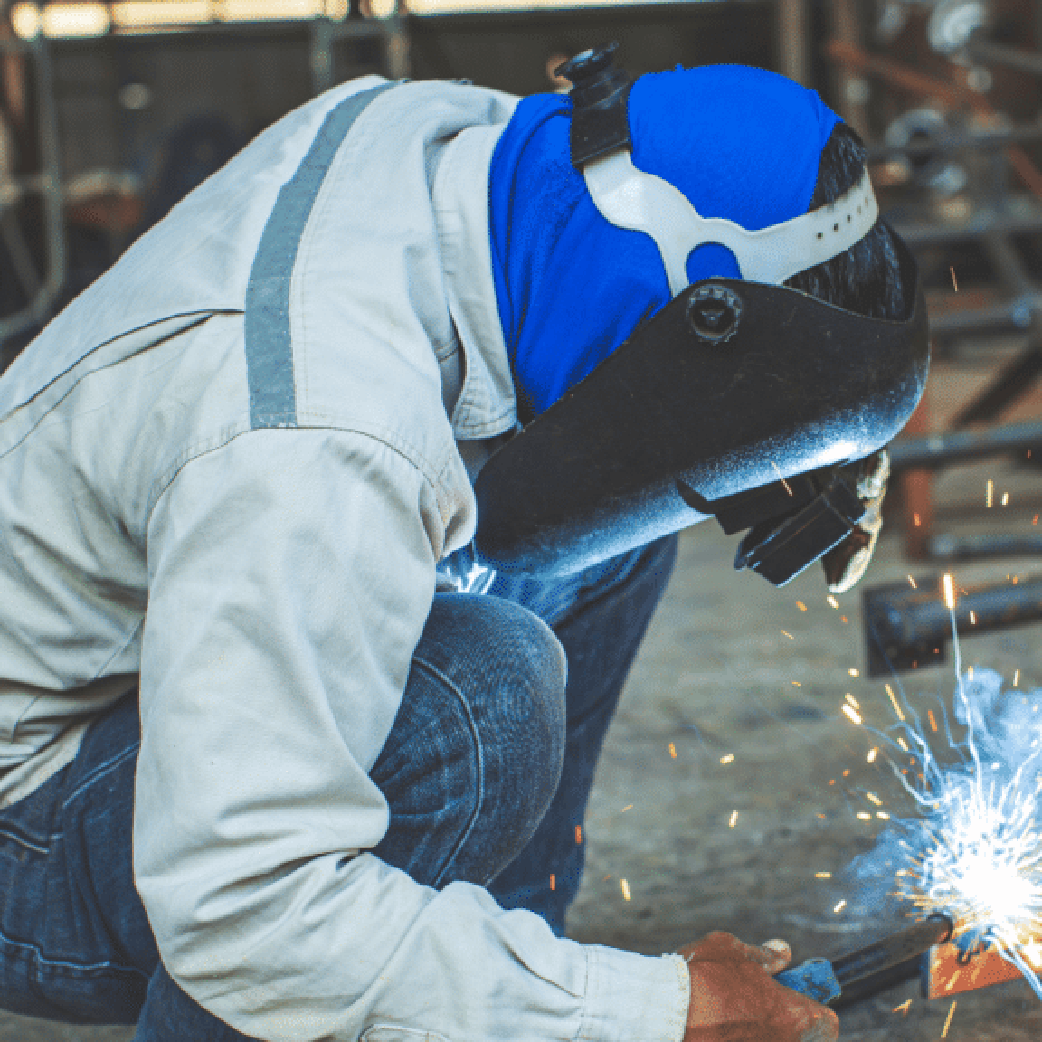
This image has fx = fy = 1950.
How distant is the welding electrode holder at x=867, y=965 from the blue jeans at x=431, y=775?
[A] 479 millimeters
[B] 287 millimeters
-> B
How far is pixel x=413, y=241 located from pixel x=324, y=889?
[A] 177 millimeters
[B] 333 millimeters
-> B
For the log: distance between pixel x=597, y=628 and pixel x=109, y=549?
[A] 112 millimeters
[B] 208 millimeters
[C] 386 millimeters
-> C
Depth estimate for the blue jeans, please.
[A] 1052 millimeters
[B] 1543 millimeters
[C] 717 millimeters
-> A
